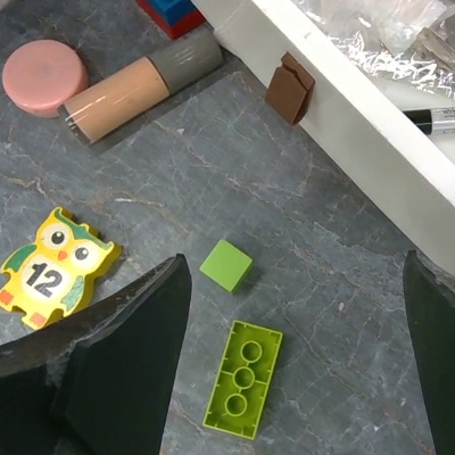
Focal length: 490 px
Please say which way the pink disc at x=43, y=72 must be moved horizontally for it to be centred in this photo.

right

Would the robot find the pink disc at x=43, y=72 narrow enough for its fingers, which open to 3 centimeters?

No.

